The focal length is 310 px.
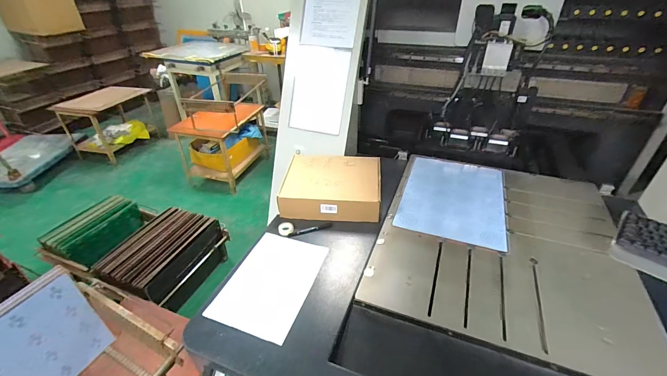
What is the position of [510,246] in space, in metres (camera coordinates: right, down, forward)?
(0.493, 0.164, 0.878)

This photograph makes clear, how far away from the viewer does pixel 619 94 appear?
1198 mm

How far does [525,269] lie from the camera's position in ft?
2.666

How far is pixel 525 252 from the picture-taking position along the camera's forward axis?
859 millimetres

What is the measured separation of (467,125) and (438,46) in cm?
34.6

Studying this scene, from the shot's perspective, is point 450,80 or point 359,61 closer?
point 359,61

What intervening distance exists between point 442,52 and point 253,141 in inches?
69.88

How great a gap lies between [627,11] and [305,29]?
1.107m

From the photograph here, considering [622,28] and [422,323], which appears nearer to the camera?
[422,323]

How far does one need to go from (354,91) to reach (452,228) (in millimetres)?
601

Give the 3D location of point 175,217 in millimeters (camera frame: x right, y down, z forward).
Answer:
(-900, 171, 1792)

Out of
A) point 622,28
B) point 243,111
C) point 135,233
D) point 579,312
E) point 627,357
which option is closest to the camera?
point 627,357

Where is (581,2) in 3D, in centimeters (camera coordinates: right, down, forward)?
(86.7, -64.8, 109.8)

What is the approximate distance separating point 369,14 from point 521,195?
82.5 cm

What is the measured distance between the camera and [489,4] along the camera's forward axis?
3.798 ft

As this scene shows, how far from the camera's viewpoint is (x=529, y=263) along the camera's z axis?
2.725 feet

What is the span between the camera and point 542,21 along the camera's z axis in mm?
1111

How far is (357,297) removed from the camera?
76.0 cm

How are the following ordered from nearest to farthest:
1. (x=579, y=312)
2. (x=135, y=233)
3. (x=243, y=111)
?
(x=579, y=312), (x=135, y=233), (x=243, y=111)

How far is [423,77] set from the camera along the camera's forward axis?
1.386 metres

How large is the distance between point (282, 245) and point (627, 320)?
849 mm

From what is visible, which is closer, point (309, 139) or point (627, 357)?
point (627, 357)

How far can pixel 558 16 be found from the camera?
1.114 m
